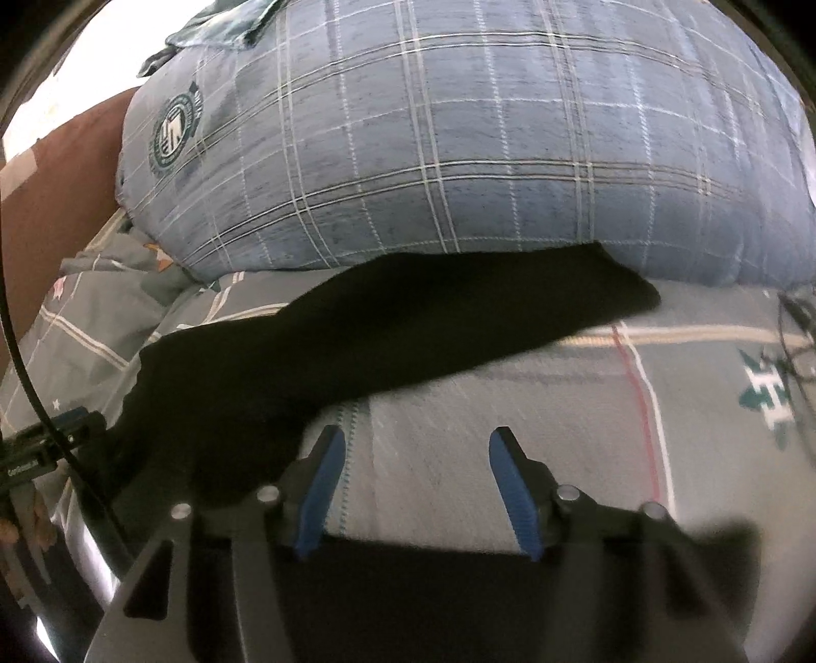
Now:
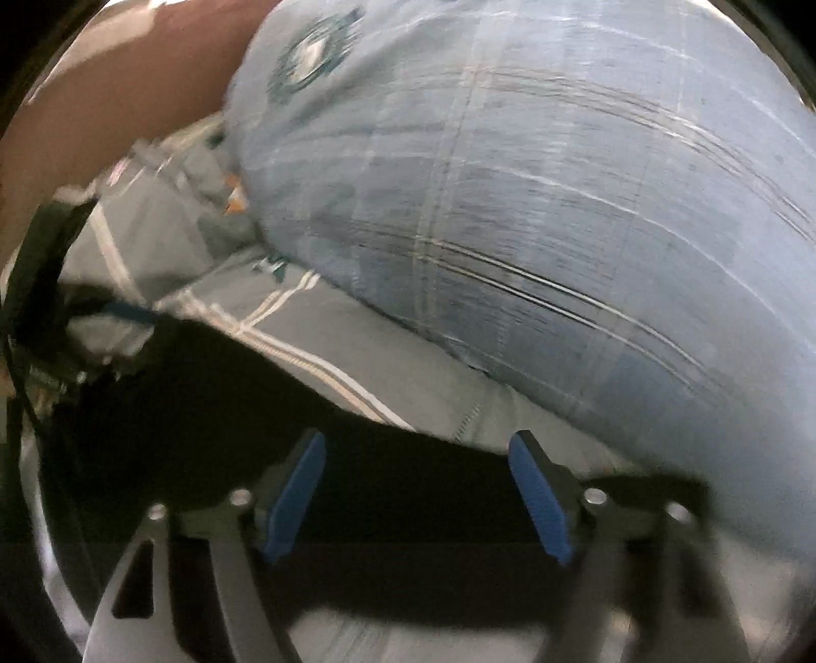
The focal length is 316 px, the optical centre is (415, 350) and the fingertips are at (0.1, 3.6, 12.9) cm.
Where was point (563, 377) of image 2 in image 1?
[428, 229]
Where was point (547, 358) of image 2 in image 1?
[409, 223]
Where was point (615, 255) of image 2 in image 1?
[409, 137]
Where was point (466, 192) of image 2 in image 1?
[307, 157]
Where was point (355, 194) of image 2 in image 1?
[243, 199]
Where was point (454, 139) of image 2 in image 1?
[288, 132]
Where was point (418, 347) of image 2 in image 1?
[330, 274]
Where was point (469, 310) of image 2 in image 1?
[345, 224]
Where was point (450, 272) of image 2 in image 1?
[321, 208]
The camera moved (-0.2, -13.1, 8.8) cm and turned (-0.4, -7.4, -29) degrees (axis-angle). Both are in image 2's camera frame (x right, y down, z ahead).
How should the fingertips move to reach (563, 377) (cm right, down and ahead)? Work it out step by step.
In image 1: (428, 229)
Lens distortion: too large to triangulate
Estimated depth ≈ 25.6 cm
Right of the camera ≈ 13.1 cm
Down from the camera ≈ 2.3 cm
Offset = (right, down, depth) - fingertips = (13.1, 2.3, 25.6) - (0.1, 3.6, 12.9) = (13.0, -1.3, 12.7) cm
Between the fingers? no
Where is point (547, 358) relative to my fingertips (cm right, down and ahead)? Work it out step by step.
In image 1: (409, 223)
Lens distortion: too large to triangulate
Estimated depth ≈ 25.5 cm
Right of the camera ≈ 11.4 cm
Down from the camera ≈ 0.7 cm
Offset = (right, down, depth) - fingertips = (11.4, 0.7, 25.5) - (0.1, 3.6, 12.9) = (11.3, -2.9, 12.6) cm
Between the fingers? no
